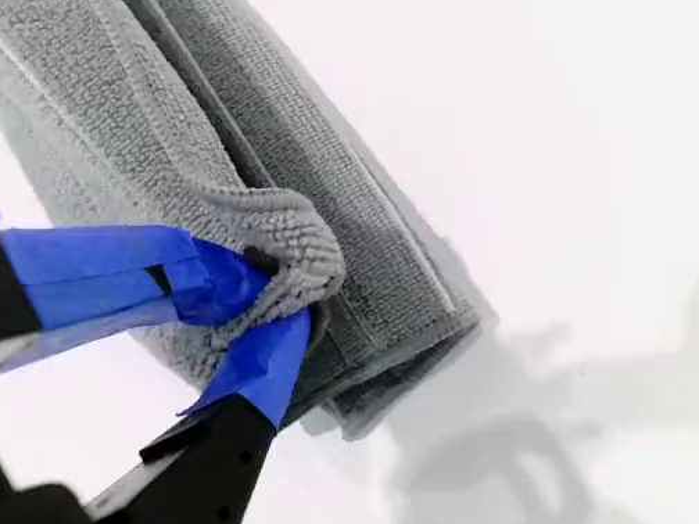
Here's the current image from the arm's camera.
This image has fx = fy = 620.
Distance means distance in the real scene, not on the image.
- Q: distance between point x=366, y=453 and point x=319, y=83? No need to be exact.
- approx 11 cm
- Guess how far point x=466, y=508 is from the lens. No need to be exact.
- The depth is 18 cm.
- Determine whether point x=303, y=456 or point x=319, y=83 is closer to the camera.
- Point x=319, y=83, it seems.
